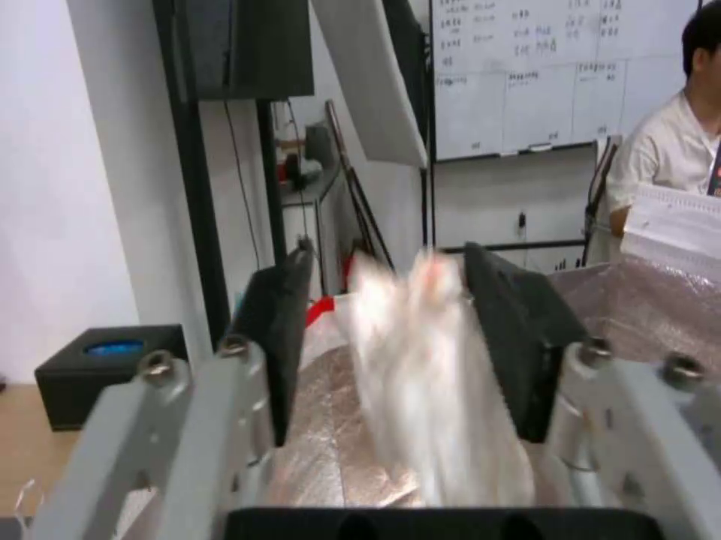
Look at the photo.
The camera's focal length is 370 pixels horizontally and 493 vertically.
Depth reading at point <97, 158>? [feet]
2.1 feet
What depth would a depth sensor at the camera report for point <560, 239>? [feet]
9.1 feet
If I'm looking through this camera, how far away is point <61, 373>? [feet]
2.0 feet
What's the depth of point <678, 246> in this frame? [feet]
0.6 feet
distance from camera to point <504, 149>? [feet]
8.0 feet
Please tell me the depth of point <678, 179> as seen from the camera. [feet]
4.6 feet
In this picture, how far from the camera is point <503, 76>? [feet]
7.7 feet
